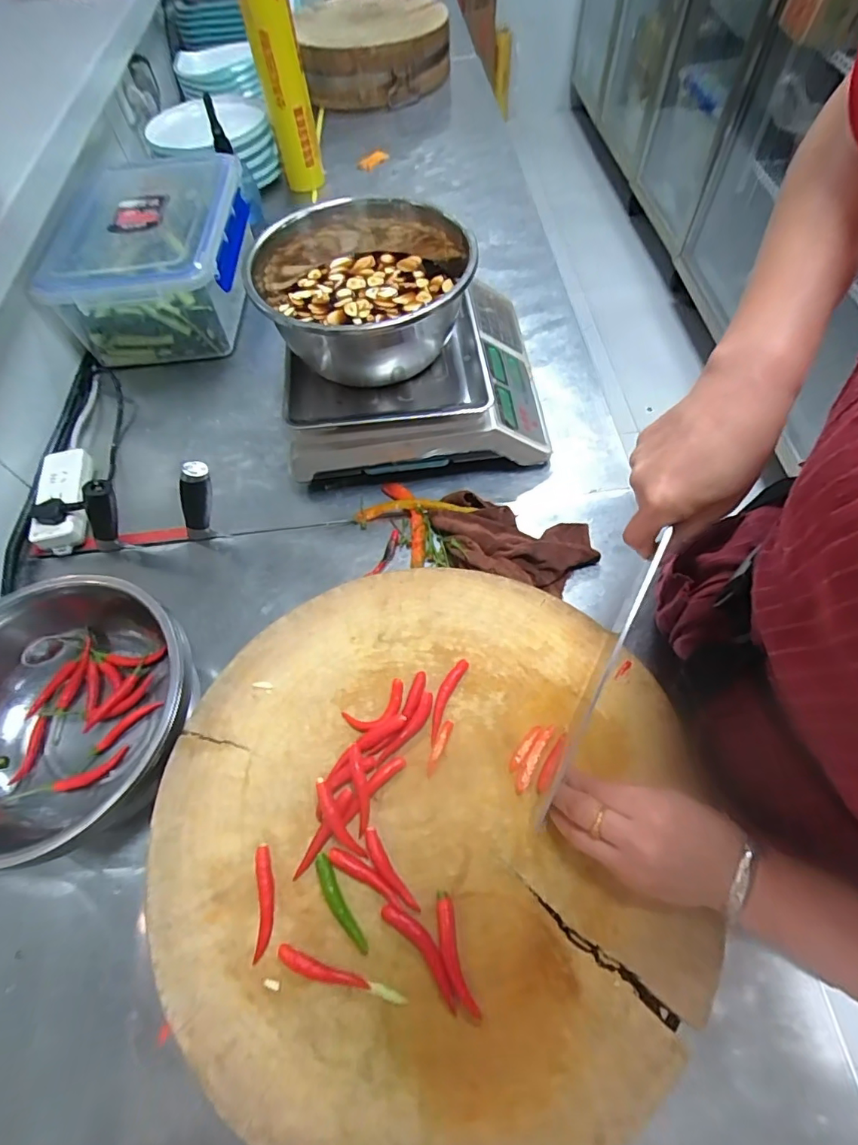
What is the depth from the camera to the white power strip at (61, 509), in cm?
66.6
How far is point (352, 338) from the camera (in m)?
0.547
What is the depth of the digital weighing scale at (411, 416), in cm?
68.3
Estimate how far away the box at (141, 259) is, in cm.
83.6
